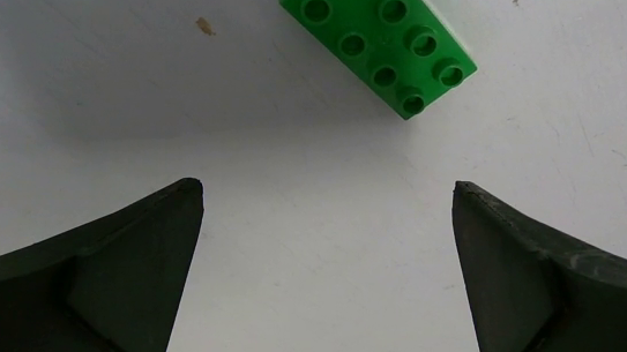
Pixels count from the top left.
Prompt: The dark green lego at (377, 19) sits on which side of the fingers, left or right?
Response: Right

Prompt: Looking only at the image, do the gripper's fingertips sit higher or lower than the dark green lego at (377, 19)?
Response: Lower

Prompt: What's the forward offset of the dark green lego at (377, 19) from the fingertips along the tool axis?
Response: 3.5 centimetres

